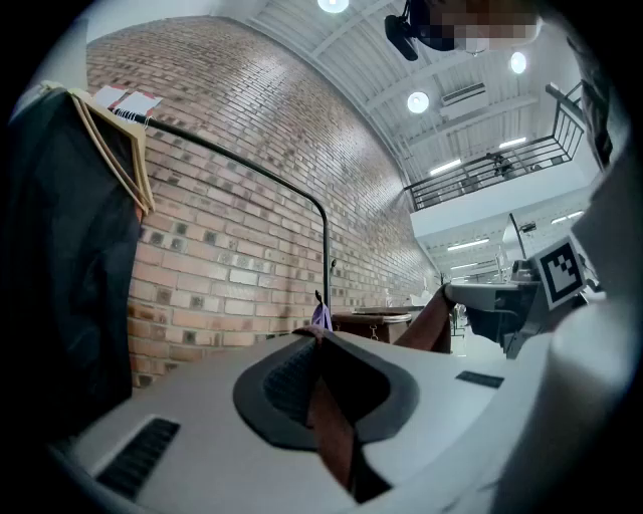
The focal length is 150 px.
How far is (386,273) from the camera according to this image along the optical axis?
59.67 inches

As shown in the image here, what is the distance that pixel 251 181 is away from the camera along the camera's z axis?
0.664 meters

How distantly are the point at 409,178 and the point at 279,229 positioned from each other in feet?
18.207

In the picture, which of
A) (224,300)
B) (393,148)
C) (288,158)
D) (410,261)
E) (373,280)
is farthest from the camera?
(393,148)

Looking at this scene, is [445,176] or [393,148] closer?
[445,176]

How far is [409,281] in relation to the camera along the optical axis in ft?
6.930

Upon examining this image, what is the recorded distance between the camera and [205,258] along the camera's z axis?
475 millimetres

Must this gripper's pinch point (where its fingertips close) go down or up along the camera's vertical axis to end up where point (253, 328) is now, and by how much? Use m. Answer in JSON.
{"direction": "down", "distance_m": 0.248}

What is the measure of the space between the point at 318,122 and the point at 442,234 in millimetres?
3315

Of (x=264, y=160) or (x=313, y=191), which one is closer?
(x=264, y=160)

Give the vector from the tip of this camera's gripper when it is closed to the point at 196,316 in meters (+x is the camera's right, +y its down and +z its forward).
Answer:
(-0.429, 0.163, 0.301)

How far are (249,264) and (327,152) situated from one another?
3.945ft

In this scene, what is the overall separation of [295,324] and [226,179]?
74.5 cm

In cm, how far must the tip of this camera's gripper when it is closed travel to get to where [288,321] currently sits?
62.5

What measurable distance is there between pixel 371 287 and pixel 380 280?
20.6 centimetres

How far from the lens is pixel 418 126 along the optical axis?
3246 mm

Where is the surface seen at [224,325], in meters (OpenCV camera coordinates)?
(-0.348, 0.264, 0.470)

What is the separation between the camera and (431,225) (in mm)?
2863

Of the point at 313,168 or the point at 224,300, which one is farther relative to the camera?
the point at 313,168

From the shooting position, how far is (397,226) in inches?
86.58

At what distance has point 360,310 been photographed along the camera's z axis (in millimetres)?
1039

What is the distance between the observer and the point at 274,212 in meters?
0.728

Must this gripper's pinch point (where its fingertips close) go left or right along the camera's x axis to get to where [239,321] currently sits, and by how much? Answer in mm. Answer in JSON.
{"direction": "left", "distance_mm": 314}

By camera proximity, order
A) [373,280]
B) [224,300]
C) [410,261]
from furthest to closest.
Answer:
1. [410,261]
2. [373,280]
3. [224,300]

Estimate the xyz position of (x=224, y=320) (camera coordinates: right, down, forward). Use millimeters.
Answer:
(-348, 246, 474)

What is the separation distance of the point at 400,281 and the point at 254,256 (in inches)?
71.26

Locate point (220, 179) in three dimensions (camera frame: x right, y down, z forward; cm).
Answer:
(-43.5, -32.7, 55.6)
